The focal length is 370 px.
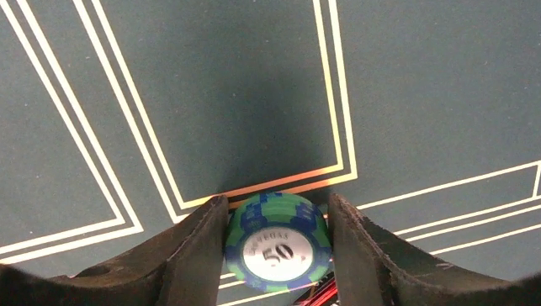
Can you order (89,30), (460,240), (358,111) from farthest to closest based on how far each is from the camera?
(460,240) → (358,111) → (89,30)

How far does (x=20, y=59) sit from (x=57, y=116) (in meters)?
0.021

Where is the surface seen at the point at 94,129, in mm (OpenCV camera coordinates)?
(-62, -8, 130)

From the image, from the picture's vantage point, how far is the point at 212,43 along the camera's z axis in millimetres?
120

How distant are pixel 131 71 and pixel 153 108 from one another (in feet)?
0.046

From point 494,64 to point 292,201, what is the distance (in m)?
0.091

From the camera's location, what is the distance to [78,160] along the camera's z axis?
0.440 ft

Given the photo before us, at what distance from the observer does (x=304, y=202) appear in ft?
0.443

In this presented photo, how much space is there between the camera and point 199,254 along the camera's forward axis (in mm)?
101

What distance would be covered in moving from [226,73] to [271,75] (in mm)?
15

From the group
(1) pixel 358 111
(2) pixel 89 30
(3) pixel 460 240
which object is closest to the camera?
(2) pixel 89 30

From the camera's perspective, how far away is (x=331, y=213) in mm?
139

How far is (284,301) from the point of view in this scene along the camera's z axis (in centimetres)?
18.2

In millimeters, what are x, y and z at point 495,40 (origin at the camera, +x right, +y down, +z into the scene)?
(81, -41, 130)

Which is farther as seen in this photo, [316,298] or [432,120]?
[316,298]

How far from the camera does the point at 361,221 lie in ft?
0.362

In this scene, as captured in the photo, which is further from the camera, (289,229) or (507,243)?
(507,243)

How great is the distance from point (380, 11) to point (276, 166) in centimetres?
6.7

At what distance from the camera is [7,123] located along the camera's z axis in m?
0.125

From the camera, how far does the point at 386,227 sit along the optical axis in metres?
0.166

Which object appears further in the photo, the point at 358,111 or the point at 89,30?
the point at 358,111

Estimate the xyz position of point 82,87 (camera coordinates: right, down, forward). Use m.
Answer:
(-0.062, -0.022, 0.122)

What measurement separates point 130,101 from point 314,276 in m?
0.091
